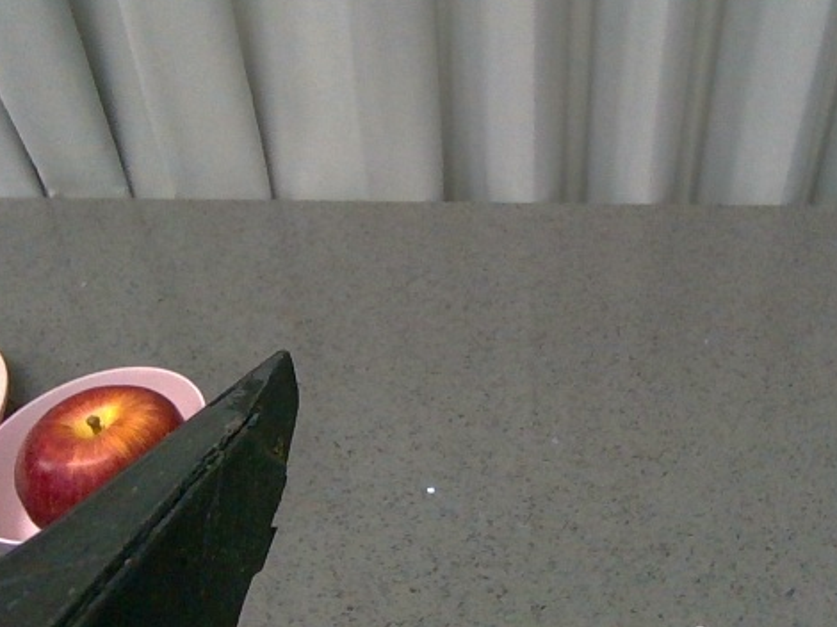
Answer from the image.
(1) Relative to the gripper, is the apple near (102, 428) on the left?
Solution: yes
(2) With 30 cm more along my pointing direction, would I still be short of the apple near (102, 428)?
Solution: no
